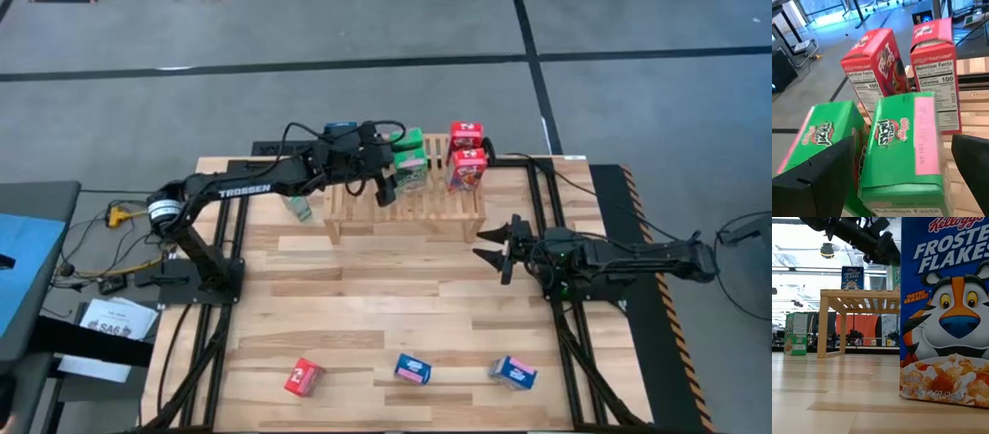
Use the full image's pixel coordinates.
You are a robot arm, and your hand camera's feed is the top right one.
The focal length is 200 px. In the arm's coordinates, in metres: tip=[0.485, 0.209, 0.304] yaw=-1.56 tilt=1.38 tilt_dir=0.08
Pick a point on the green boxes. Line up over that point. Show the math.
Green boxes: at (901, 151)
Where the gripper would land: (902, 144)
Error right in the image ≈ 0.000 m
Error up in the image ≈ -0.011 m
Image right, in the arm's axes = (cos(yaw), sin(yaw)) = (cos(-1.56), sin(-1.56)) = (0.011, -1.000)
Image up, in the arm's axes = (-sin(yaw), cos(yaw)) = (1.000, 0.011)
Move = error right × image right + error up × image up = 0.000 × (0.011, -1.000) + (-0.011) × (1.000, 0.011) = (-0.011, 0.000) m
Target = tip + move = (0.485, 0.209) + (-0.011, 0.000) = (0.474, 0.209) m
Distance to move = √((-0.011)² + 0.000²) = 0.011 m
Lined up before moving (within 0.02 m)? 0.011 < 0.02, so yes
